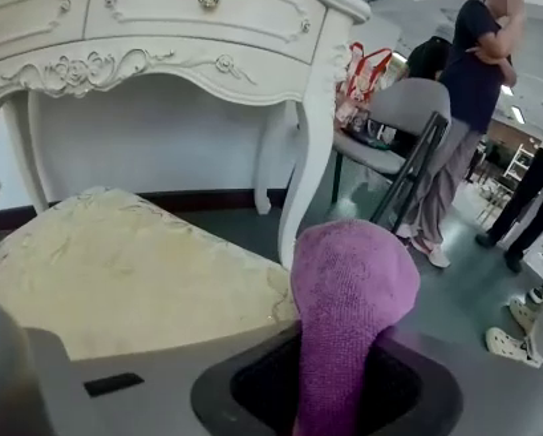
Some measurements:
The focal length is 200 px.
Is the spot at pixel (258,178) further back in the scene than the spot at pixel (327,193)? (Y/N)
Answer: N
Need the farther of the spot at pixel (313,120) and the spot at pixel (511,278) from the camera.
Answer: The spot at pixel (511,278)
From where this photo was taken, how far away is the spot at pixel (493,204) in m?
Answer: 1.861 meters
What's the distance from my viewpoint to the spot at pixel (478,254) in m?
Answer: 0.917 meters
